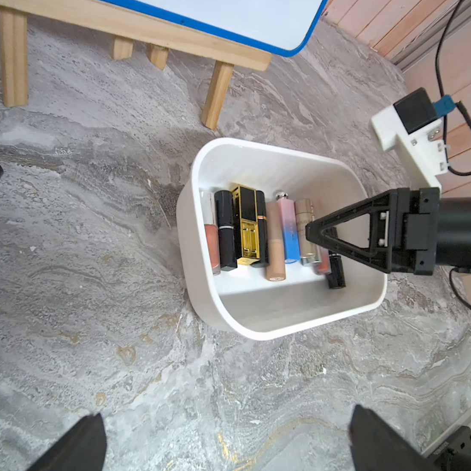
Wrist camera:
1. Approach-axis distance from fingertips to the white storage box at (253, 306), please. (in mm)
Roughly 185 millimeters.
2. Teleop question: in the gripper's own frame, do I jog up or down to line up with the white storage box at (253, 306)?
Down.
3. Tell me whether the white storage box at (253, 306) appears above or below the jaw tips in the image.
Above.
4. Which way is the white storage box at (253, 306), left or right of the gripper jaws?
right
